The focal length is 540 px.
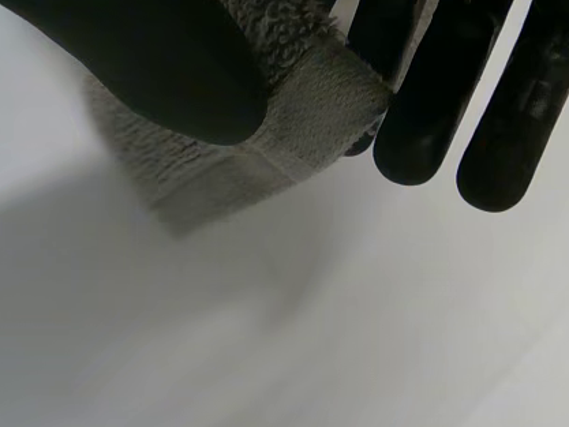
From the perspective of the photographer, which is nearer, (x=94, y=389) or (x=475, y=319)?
(x=94, y=389)

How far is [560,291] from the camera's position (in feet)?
1.090

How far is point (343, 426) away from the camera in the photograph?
0.785ft

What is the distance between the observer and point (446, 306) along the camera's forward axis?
27.9 cm

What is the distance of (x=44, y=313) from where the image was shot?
190mm

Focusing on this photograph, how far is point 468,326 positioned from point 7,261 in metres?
0.220

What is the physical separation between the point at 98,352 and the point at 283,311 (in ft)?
0.242

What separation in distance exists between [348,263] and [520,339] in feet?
0.430

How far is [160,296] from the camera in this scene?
0.208m

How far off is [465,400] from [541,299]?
0.090 meters

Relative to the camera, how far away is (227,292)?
0.220 meters

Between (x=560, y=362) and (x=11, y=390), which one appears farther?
(x=560, y=362)

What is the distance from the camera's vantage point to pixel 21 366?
0.186 meters

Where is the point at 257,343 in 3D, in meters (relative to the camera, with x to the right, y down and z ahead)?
(-0.011, 0.053, 0.224)

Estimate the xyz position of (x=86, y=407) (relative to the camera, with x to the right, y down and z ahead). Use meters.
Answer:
(-0.068, 0.067, 0.194)

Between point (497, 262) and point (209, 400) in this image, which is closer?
point (209, 400)

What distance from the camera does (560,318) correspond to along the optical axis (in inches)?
12.88

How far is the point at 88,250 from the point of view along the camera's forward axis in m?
0.198

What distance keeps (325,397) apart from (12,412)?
12.0cm

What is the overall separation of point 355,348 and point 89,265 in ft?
0.397

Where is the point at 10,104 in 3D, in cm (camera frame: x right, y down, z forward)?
(-9.4, -3.8, 19.1)
